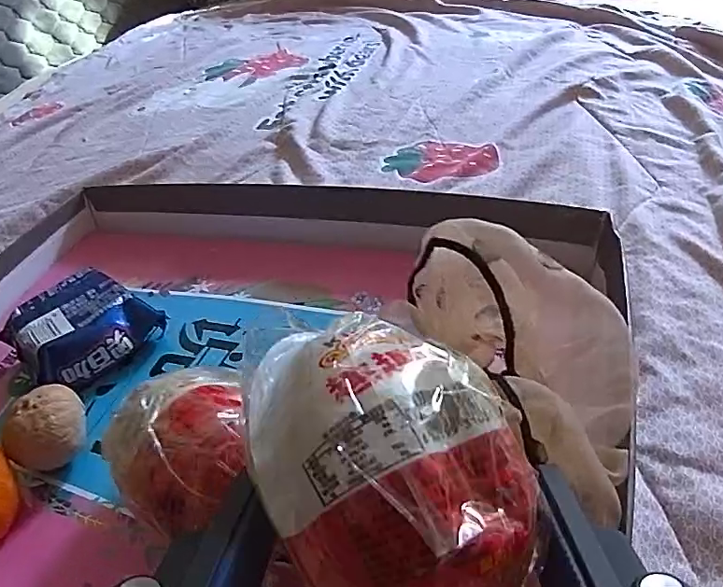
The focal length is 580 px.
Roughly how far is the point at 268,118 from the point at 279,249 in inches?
7.74

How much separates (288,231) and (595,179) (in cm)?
18.4

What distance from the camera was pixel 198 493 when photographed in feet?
0.405

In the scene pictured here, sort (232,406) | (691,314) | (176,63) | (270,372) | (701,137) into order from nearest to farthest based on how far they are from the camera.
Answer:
(270,372) → (232,406) → (691,314) → (701,137) → (176,63)

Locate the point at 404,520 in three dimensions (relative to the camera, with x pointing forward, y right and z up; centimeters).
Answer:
(8.3, 0.6, -3.5)

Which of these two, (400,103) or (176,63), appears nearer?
(400,103)

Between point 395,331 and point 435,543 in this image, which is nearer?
point 435,543

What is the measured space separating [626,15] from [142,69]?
0.601 meters

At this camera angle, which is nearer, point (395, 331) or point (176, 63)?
point (395, 331)

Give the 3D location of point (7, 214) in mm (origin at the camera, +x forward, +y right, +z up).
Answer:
(374, -269, 64)

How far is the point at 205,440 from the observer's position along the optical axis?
0.129 m

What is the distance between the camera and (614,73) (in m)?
0.459

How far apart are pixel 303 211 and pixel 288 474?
0.681ft

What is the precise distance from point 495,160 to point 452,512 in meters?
0.305

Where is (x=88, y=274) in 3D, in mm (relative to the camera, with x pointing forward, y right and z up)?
(248, -128, 10)

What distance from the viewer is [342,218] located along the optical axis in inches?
11.09

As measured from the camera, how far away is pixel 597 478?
11.0 centimetres

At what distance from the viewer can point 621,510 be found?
0.384ft

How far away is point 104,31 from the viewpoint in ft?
3.240

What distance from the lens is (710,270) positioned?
242mm

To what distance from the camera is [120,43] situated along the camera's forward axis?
2.610ft

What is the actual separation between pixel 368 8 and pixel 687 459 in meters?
0.758

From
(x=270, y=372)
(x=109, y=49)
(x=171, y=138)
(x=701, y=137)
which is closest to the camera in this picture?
(x=270, y=372)
